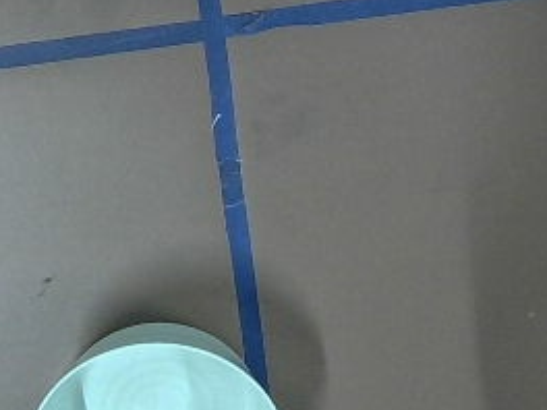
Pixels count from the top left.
Please report the distance between the lens and the surface at <56, 251>. Tell me briefly.
Answer:
Approximately 45.5 cm.
Is the surface at <231, 338> in excess of 110 cm from the lens? Reply YES or NO.
Answer:
NO
I want to know how far the surface at <272, 46> is from the camera. Tell me briefly.
Answer:
I'd say 43.0 cm.
Determine whether the surface at <36, 295> is positioned at a distance of less than 70 cm from the camera. Reply YES or NO.
Answer:
YES
Give me the depth of the surface at <276, 185>. Tell me briefly.
Answer:
About 45.2 cm from the camera.
Find the distance between the surface at <465, 357> and the camera. Tell me briefly.
Answer:
49.1 cm.
Camera-to-surface at <106, 253> range? Tell me briefly.
Answer:
The camera is 45.7 cm from the surface at <106, 253>.
